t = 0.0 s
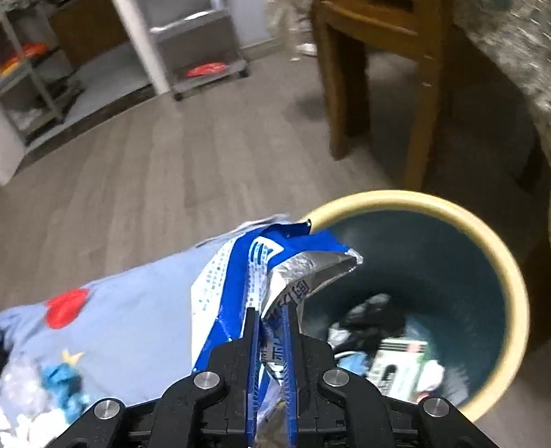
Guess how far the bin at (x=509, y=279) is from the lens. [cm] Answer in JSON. {"answer_cm": 24.4}
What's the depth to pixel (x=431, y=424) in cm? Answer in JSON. {"answer_cm": 5.9}
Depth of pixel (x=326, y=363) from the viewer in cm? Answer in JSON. {"answer_cm": 8.7}
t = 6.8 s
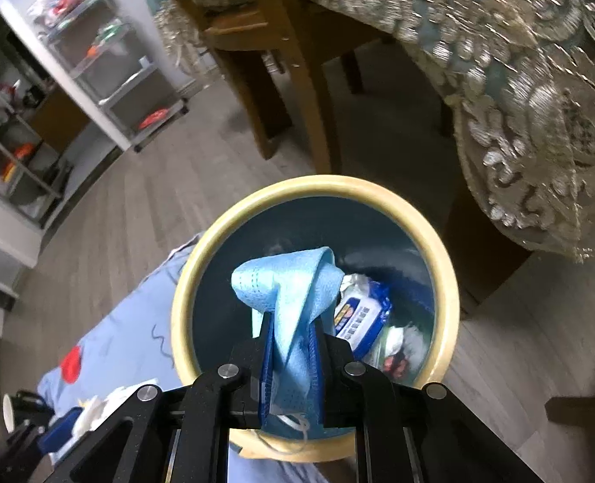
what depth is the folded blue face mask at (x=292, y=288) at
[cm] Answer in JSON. {"answer_cm": 10.6}
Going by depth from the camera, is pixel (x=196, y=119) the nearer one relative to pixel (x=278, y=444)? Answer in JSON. {"answer": false}
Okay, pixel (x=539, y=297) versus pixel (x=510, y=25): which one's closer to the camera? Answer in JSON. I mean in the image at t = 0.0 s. {"answer": "pixel (x=510, y=25)"}
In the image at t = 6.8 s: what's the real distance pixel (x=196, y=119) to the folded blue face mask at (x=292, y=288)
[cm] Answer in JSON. {"answer_cm": 116.5}
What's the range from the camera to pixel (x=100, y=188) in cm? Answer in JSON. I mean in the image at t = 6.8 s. {"answer_cm": 110.7}
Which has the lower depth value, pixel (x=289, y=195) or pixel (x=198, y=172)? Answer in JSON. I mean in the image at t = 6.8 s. {"answer": "pixel (x=289, y=195)"}
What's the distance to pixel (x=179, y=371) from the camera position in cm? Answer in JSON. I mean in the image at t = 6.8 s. {"answer_cm": 20.8}
